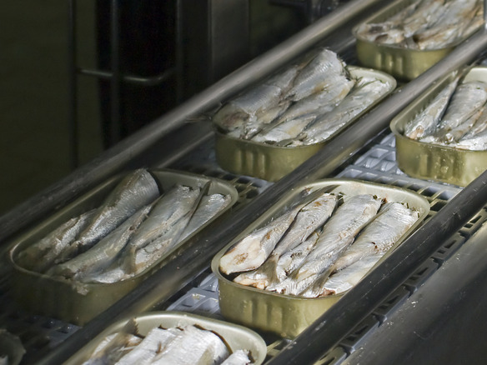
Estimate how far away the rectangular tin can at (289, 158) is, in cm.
84.2
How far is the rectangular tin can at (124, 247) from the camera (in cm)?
71.0
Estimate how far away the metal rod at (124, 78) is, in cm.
114.8
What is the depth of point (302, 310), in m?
0.71
